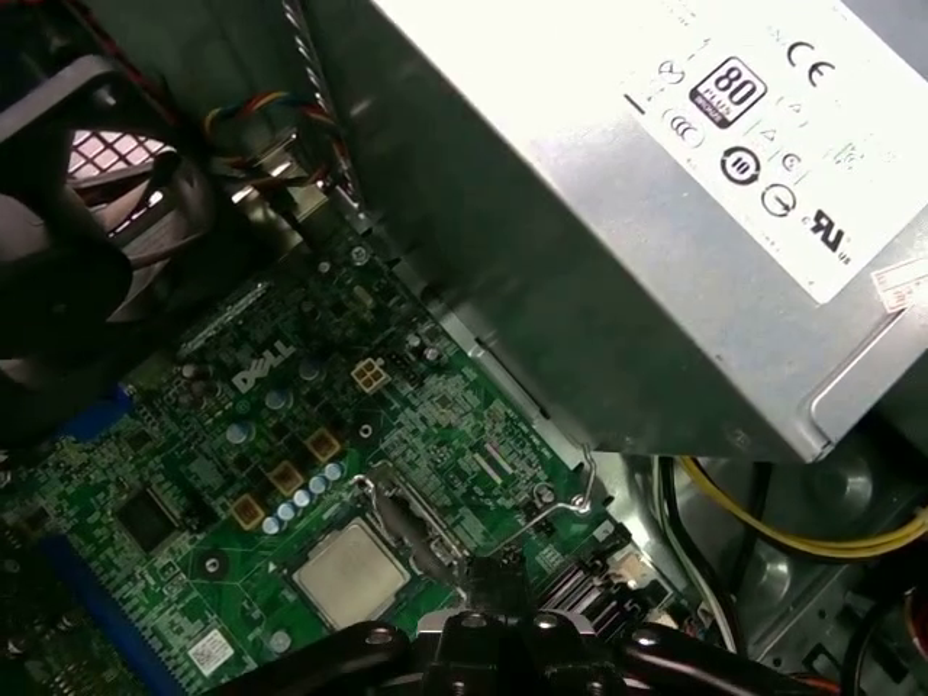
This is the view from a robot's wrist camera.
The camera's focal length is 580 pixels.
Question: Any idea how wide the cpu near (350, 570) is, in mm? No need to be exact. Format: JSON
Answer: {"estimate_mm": 33}

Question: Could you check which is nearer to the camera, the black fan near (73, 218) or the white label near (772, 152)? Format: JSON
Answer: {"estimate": "white label"}

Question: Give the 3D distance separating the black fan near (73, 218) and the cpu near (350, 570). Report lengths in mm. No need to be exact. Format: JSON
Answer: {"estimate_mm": 146}

